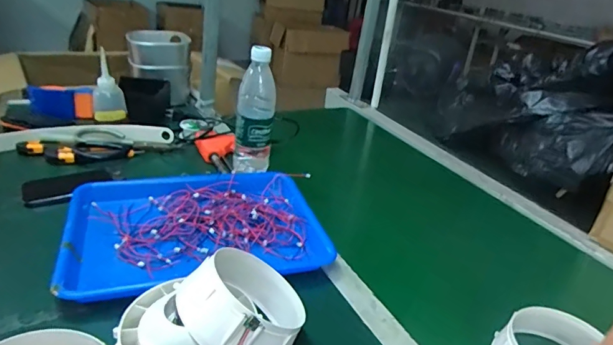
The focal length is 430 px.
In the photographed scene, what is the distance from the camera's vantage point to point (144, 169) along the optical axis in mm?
805

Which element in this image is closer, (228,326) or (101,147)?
(228,326)

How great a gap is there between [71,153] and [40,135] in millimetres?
79

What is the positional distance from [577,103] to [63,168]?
902 millimetres

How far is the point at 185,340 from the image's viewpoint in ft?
1.263

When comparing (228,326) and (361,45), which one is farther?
(361,45)

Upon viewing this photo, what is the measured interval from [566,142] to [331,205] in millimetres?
673

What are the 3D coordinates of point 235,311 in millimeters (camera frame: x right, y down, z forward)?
(-62, 120, 378)

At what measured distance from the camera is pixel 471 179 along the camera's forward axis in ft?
2.937

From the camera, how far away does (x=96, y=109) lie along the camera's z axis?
82.8cm

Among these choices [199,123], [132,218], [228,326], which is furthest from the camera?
[199,123]

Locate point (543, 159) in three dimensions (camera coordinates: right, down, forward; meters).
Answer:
(0.419, -0.023, 0.770)

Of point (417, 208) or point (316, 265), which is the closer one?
point (316, 265)

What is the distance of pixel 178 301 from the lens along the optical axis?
0.410 meters

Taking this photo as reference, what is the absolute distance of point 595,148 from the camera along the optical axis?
699 millimetres

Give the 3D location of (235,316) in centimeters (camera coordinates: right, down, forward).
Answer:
(-6.2, 12.4, 37.6)

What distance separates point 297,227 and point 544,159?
464mm

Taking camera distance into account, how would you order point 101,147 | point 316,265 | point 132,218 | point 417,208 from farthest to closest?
1. point 417,208
2. point 101,147
3. point 132,218
4. point 316,265

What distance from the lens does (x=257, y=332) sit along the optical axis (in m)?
0.374

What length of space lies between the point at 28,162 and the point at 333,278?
1.809 ft

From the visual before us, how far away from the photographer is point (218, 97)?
1.263 meters

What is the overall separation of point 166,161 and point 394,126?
1.890ft

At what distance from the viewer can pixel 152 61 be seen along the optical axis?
100.3 cm
